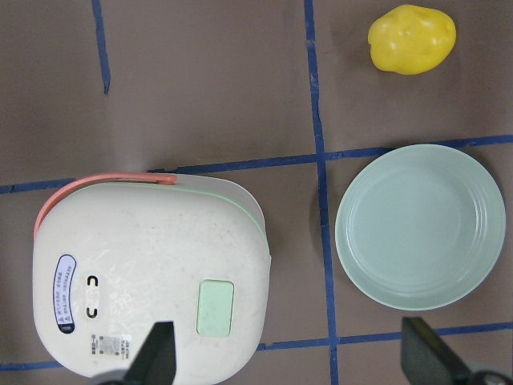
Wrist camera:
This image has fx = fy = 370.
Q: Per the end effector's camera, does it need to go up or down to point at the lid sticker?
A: Down
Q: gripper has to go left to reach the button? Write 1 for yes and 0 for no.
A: 1
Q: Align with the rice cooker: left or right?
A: Left
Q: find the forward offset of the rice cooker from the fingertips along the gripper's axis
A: 4.8 inches
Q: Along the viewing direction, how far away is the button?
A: 11.2 inches
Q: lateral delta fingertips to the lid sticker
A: 5.0 inches left
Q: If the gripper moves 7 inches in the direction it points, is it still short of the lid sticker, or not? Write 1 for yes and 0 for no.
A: 0
